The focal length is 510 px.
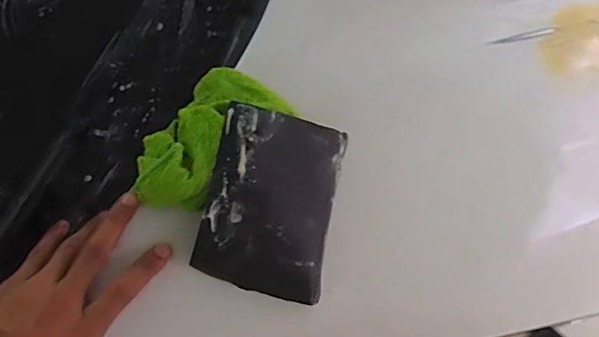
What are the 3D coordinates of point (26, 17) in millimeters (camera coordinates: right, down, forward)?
(-221, -122, 410)

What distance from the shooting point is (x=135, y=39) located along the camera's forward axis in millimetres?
434

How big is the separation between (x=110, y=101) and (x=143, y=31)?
0.07 meters

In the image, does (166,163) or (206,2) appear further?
(206,2)

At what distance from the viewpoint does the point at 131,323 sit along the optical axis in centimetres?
38.3

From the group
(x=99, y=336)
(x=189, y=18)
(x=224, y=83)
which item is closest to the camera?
(x=99, y=336)

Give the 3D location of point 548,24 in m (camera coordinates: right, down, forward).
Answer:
(0.244, -0.140, 0.495)

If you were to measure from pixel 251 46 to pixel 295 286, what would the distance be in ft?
0.66

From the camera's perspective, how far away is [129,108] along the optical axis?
0.44 m

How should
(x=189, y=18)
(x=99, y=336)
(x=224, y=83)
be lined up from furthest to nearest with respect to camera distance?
(x=189, y=18), (x=224, y=83), (x=99, y=336)

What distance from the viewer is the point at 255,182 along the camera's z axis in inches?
14.35

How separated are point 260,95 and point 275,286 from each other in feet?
0.48

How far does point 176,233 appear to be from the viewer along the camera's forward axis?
15.46 inches

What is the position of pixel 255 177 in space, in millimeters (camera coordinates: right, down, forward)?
(-32, 6, 364)

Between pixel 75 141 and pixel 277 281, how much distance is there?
194mm

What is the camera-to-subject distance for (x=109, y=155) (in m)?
0.43

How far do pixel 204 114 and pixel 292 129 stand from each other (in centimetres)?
6.6

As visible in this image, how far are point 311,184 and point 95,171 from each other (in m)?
0.18

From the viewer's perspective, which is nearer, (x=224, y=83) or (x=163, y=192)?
(x=163, y=192)

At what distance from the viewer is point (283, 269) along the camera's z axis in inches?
15.16

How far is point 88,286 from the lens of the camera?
356mm

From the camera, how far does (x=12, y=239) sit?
1.246 feet
